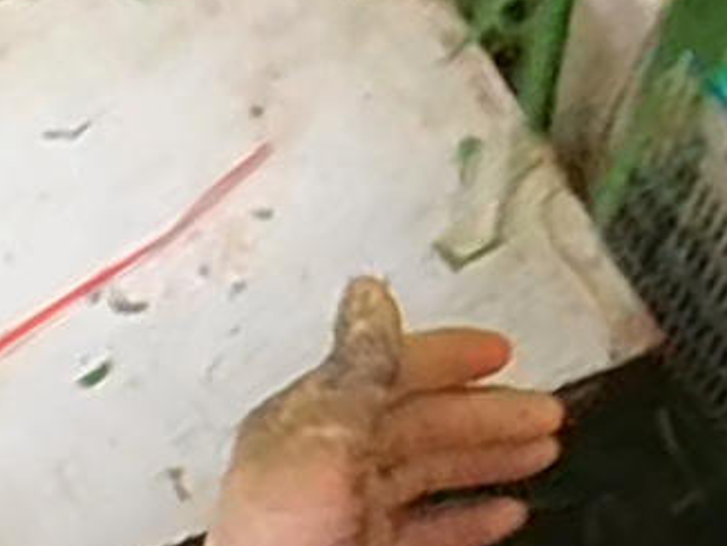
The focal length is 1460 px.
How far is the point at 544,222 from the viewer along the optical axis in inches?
30.68

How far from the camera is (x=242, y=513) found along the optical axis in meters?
0.45

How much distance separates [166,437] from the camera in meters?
0.70

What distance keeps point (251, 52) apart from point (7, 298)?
20.0 centimetres

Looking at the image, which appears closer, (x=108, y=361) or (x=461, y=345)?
(x=461, y=345)

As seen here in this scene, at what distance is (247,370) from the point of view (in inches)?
28.32

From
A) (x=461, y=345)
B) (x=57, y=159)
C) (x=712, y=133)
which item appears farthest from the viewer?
(x=712, y=133)

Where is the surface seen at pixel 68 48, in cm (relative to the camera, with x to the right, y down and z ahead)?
(-16.6, -12.6, 80.6)

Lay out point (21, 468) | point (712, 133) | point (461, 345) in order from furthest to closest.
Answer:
point (712, 133)
point (21, 468)
point (461, 345)

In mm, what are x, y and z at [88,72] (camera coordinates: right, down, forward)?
(-153, -111, 798)

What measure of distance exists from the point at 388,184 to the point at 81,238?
166mm

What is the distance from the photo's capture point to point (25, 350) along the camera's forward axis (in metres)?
0.72

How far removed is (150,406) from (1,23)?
0.826ft

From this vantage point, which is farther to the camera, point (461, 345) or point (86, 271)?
point (86, 271)

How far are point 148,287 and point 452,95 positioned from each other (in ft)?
0.68

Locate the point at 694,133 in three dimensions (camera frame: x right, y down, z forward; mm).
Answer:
(191, -81, 859)

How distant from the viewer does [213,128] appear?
793 mm

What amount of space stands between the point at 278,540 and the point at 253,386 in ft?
0.93

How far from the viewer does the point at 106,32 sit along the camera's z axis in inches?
32.12

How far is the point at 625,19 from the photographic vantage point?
33.98 inches

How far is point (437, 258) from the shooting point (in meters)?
0.76

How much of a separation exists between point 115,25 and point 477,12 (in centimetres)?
38.4
